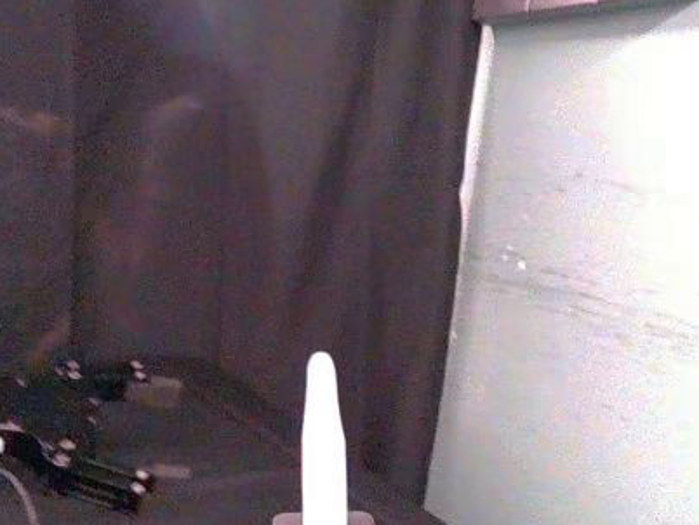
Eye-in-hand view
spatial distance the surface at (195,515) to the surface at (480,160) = 60 cm
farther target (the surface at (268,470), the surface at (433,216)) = The surface at (433,216)
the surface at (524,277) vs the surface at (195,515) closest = The surface at (195,515)
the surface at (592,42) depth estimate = 80 cm
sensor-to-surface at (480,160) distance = 92 cm
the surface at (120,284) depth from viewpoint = 83 cm
